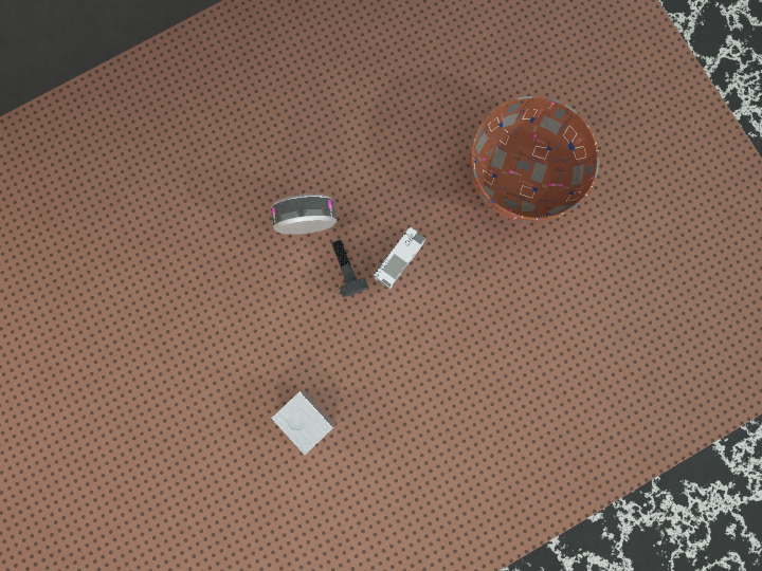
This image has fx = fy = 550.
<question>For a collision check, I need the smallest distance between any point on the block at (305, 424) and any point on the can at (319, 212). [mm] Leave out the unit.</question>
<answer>216</answer>
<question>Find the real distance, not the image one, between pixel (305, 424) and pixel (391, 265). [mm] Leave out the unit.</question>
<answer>237</answer>
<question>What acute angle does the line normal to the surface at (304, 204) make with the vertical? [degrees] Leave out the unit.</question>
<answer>9</answer>
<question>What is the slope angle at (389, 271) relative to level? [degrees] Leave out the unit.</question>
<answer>0</answer>
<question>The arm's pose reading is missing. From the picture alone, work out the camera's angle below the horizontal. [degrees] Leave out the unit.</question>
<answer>84</answer>
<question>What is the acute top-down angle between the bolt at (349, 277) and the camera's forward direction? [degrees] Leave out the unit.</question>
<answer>20</answer>
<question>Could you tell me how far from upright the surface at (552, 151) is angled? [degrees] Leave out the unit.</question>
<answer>43</answer>
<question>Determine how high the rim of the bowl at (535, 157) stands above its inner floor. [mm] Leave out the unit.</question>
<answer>78</answer>
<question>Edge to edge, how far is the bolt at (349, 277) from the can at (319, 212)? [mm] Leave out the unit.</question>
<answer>21</answer>
